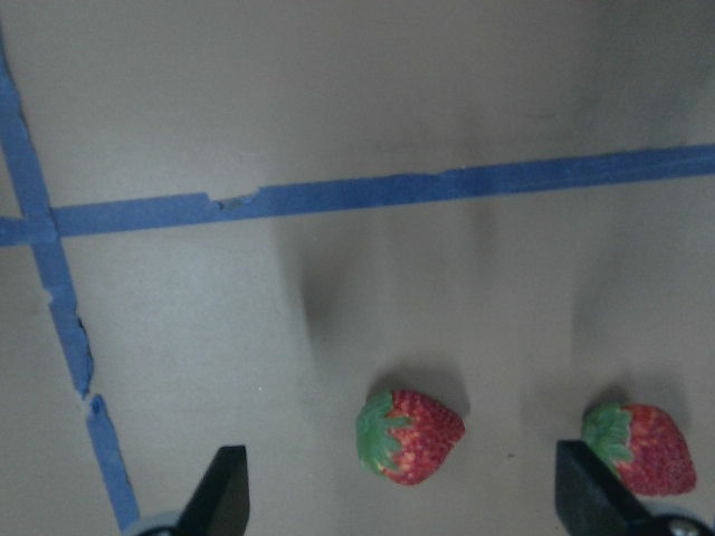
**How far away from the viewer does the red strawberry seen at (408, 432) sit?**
Approximately 16.7 centimeters.

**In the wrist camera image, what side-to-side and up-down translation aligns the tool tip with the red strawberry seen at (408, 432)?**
0.4 centimeters to the right and 0.4 centimeters up.

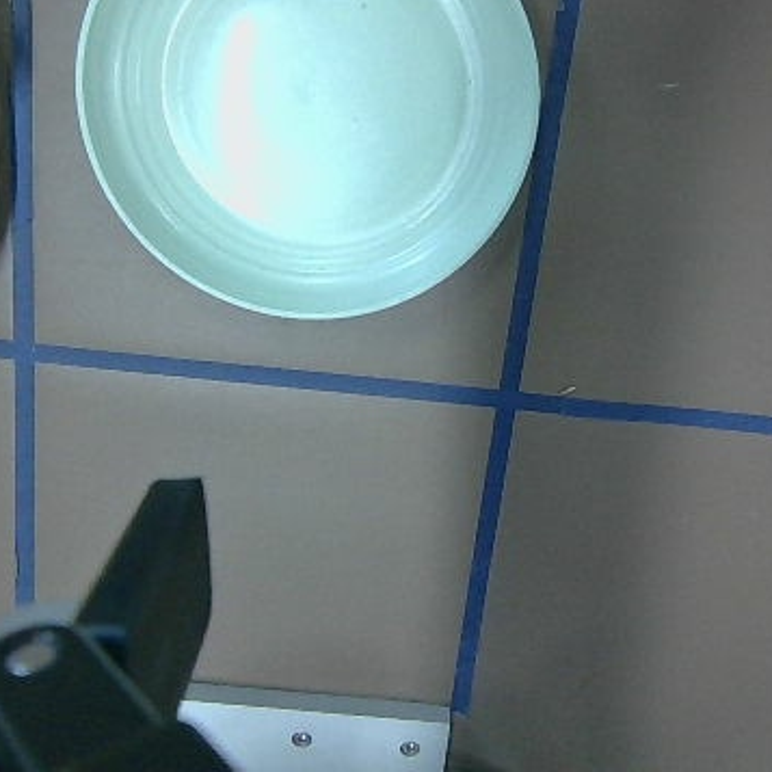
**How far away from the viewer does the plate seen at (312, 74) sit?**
Approximately 44.6 centimeters.

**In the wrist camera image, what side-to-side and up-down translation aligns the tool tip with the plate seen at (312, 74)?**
7.3 centimeters to the left and 5.5 centimeters up.

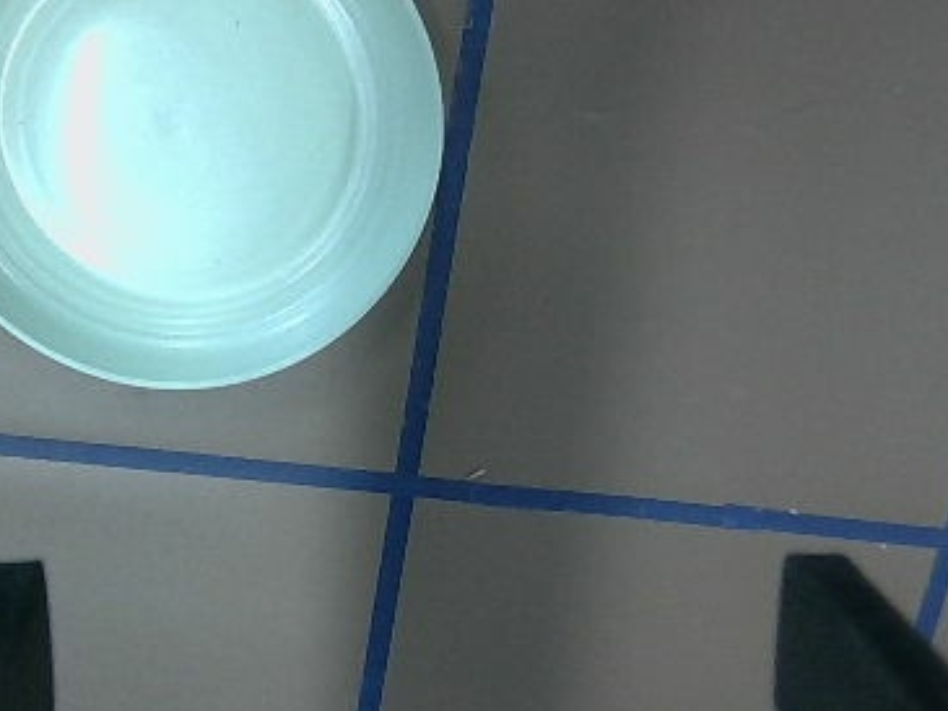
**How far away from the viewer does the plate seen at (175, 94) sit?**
Approximately 45.4 centimeters.

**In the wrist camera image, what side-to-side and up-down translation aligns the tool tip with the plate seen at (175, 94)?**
7.4 centimeters to the left and 4.8 centimeters up.

